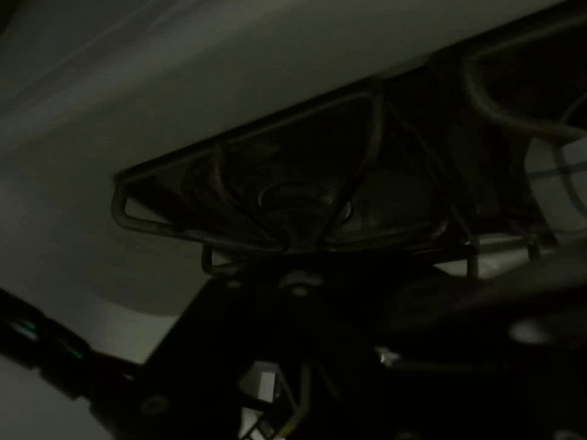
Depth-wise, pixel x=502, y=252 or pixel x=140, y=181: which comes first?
pixel x=140, y=181

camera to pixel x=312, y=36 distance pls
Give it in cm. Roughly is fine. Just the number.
20

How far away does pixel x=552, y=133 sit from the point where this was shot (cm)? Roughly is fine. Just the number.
19

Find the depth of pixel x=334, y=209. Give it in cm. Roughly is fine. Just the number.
27

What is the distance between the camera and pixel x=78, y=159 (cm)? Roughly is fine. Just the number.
30

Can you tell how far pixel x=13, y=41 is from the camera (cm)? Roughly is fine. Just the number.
39

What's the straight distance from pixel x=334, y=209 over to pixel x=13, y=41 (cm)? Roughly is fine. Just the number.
33

